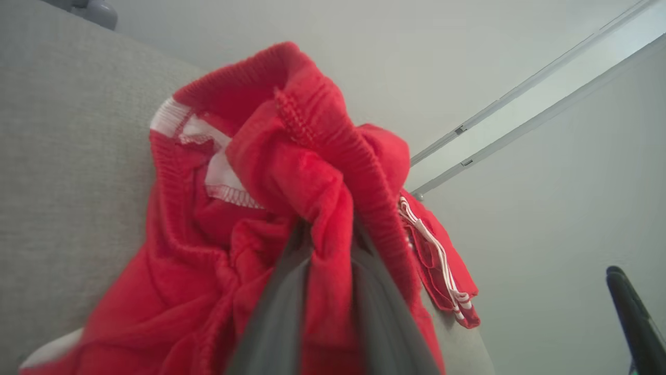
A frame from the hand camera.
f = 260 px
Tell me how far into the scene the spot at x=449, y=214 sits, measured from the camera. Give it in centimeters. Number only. 90.7
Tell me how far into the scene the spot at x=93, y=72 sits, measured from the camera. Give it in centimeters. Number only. 15.9
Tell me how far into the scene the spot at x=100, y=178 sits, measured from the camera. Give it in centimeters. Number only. 12.6
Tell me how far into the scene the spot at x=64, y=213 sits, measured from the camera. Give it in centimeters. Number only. 10.7
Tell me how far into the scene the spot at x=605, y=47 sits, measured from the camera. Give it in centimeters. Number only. 62.1
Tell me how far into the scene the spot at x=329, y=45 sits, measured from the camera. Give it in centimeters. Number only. 53.5
